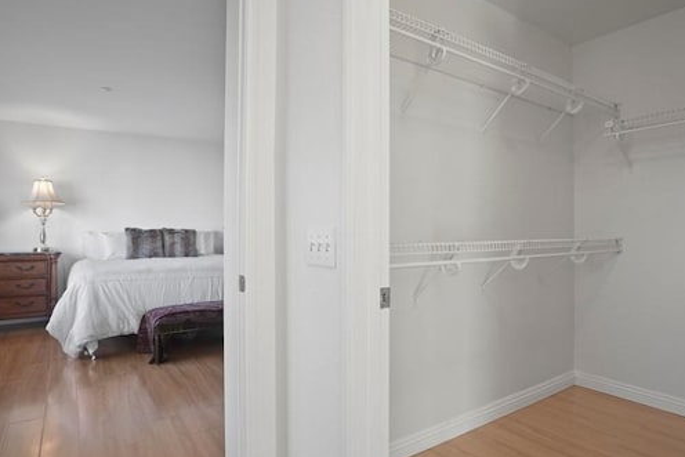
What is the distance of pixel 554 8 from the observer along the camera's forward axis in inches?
101

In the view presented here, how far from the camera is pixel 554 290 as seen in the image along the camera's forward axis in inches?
114

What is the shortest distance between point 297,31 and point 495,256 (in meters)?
1.63

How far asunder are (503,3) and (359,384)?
7.57 ft

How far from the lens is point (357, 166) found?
1.22 m

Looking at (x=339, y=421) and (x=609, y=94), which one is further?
(x=609, y=94)

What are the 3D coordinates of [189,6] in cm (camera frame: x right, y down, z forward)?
(-89, -130, 265)

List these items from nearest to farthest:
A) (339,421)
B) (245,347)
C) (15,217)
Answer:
(339,421), (245,347), (15,217)

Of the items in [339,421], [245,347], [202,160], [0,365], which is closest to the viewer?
[339,421]

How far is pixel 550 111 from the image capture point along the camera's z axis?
2.90 m

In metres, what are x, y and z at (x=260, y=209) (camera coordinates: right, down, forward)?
(-0.28, -0.06, 1.51)

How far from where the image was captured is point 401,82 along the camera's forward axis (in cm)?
214

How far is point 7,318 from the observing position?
4.79m

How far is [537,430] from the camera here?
235cm

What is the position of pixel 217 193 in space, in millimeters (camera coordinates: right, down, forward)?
(-1802, -494, 6463)

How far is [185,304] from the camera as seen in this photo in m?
3.98

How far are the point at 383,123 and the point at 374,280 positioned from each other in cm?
45

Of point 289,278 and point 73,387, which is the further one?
point 73,387

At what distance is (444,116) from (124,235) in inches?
181

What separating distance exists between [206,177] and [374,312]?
5.64 metres

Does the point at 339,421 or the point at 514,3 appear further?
the point at 514,3

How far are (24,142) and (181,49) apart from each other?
3.28 metres

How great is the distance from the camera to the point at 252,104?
151 centimetres
